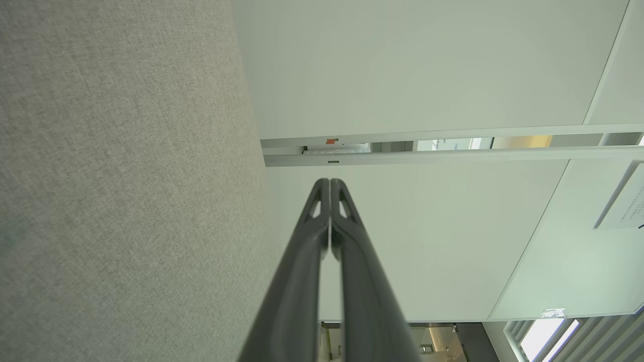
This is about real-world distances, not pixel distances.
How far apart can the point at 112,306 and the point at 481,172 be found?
91.0 centimetres

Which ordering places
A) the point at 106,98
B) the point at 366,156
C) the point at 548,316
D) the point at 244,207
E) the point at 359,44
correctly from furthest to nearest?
the point at 548,316
the point at 366,156
the point at 359,44
the point at 244,207
the point at 106,98

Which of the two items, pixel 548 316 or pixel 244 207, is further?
pixel 548 316

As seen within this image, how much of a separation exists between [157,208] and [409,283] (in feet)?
3.640

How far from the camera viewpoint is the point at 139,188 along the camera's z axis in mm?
172

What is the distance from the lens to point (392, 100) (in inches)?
27.06

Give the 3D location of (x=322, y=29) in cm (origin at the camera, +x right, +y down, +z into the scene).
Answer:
(0.2, -36.4, 61.2)

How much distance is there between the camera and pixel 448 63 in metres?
0.632

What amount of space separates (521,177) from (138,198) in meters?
0.998

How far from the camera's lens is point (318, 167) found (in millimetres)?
801

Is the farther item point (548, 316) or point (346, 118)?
point (548, 316)

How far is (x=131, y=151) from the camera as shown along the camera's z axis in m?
0.167

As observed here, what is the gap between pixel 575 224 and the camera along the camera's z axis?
0.888 metres

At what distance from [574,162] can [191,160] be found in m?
1.091

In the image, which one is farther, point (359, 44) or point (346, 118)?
point (346, 118)

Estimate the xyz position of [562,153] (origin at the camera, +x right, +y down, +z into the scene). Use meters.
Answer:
(0.759, -0.062, 0.740)

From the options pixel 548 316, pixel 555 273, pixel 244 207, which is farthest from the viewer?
pixel 548 316

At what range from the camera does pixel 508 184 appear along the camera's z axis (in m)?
0.798

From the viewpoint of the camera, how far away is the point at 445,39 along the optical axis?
0.605 metres

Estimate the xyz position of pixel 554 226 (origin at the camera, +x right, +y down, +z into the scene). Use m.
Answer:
(0.886, 0.205, 0.893)

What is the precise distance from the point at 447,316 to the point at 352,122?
1087 mm

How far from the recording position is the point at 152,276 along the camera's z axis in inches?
7.15

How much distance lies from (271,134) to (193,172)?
54.0 cm
